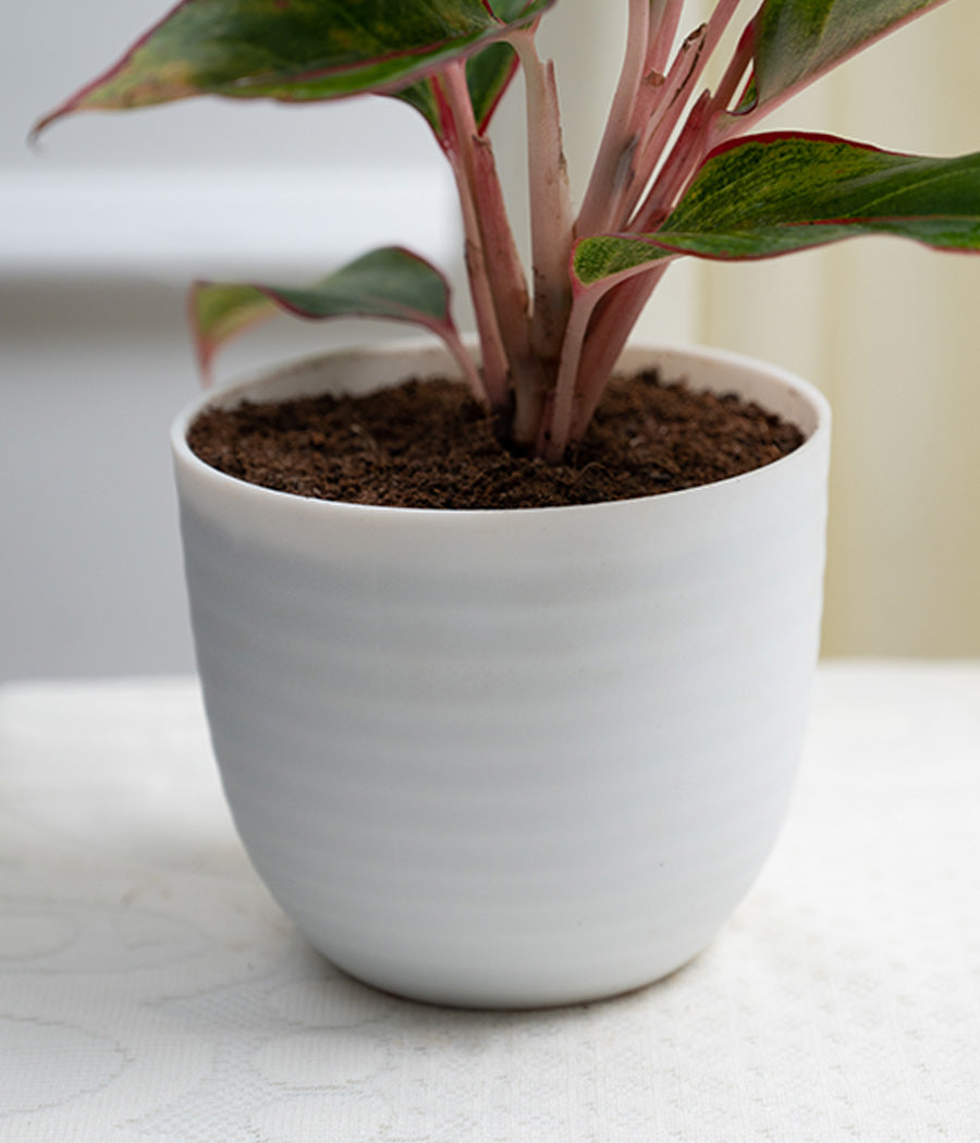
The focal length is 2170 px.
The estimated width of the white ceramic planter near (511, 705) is 11.7 cm.
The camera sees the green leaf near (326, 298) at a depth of 44.0 cm.
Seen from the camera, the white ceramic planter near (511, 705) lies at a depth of 37.5 cm.
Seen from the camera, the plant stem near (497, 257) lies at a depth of 40.7 cm.
